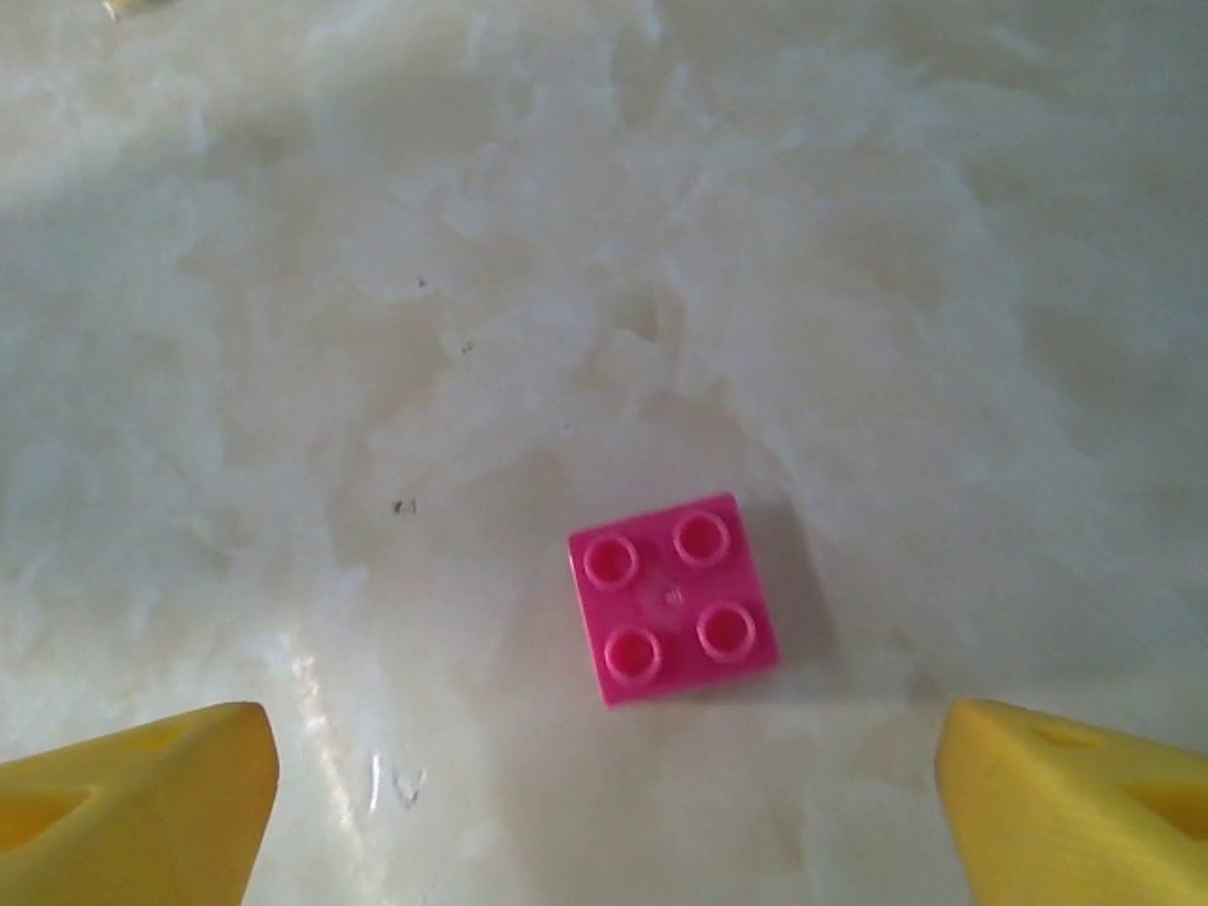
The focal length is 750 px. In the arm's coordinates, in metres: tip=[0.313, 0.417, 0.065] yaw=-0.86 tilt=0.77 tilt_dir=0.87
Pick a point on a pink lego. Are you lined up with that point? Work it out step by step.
Pink lego: pixel (672, 604)
Where the gripper would land, going straight down: (648, 725)
Offset right in the picture ≈ 0.007 m
Offset up in the picture ≈ 0.020 m
Picture right, in the arm's axes = (cos(yaw), sin(yaw)) = (cos(-0.86), sin(-0.86)) = (0.652, -0.758)
Picture up, in the arm's axes = (-sin(yaw), cos(yaw)) = (0.758, 0.652)
Move = offset right × picture right + offset up × picture up = 0.007 × (0.652, -0.758) + 0.020 × (0.758, 0.652) = (0.020, 0.008) m
Goal = tip + move = (0.313, 0.417) + (0.020, 0.008) = (0.333, 0.425) m
Length of the move = √(0.020² + 0.008²) = 0.022 m
Lined up (within 0.02 m)? 0.022 ≥ 0.02, so no
